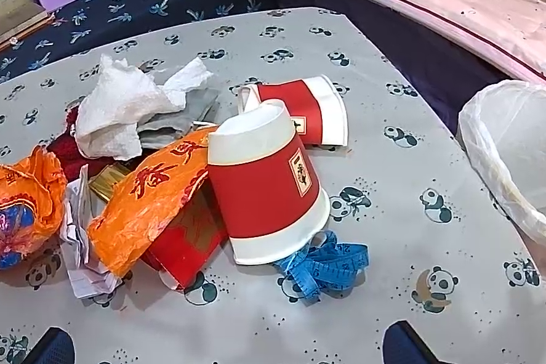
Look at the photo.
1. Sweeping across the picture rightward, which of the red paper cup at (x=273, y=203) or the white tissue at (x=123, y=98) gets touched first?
The white tissue.
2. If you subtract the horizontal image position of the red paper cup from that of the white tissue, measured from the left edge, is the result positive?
No.
